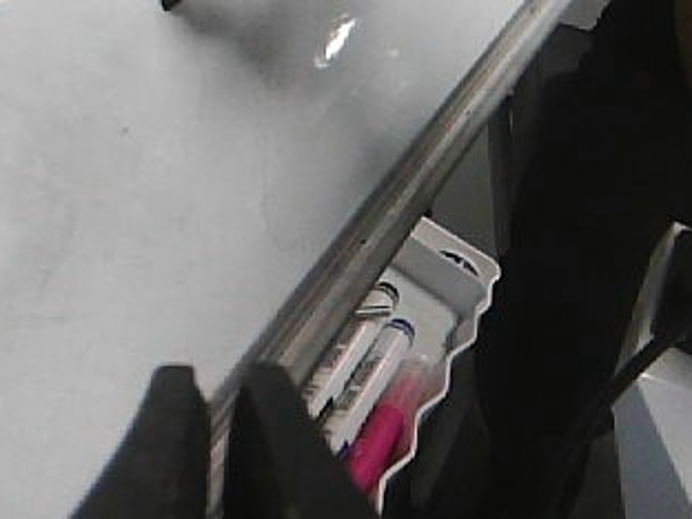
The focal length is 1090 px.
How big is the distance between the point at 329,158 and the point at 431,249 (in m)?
0.28

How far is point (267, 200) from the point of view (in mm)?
309

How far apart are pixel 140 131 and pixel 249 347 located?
6.8 centimetres

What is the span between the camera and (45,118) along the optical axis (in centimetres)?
23.7

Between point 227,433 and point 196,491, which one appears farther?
point 227,433

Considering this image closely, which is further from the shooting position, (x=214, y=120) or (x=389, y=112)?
(x=389, y=112)

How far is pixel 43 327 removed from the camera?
233mm

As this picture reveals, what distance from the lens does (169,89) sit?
0.900 feet

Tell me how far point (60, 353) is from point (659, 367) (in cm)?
35.3

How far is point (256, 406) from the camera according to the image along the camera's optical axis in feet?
0.33

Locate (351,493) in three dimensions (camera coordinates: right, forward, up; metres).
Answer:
(0.000, 0.089, -0.018)

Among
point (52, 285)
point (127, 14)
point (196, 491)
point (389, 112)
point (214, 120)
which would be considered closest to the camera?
point (196, 491)

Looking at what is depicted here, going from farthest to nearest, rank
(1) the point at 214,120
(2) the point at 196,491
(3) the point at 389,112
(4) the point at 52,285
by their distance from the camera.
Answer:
(3) the point at 389,112 > (1) the point at 214,120 > (4) the point at 52,285 > (2) the point at 196,491

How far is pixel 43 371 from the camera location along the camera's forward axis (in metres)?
0.23

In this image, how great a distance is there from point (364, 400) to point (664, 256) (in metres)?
0.18

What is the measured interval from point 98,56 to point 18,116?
31 mm

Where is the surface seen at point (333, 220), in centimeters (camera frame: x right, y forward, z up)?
(-0.4, 33.9, 1.2)

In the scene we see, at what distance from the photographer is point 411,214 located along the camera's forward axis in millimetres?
369

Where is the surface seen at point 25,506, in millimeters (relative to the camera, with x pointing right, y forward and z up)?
(-66, 227, -51)

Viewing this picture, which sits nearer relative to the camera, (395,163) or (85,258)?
(85,258)

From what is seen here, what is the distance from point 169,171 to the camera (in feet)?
0.89

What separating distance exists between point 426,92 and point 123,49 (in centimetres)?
16.5

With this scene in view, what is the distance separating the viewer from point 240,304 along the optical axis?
29.5 centimetres
